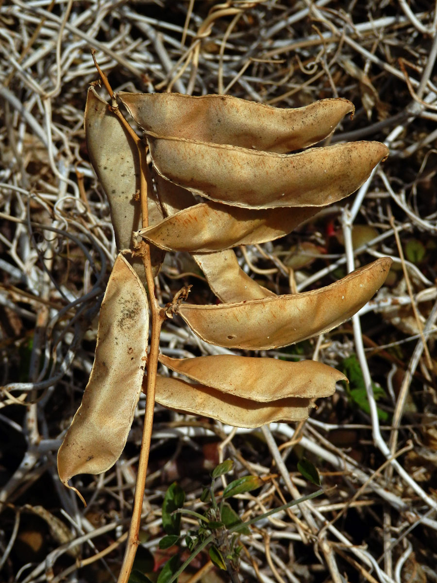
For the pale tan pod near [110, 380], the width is 15 mm.
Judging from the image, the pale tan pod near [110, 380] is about 70 mm long.
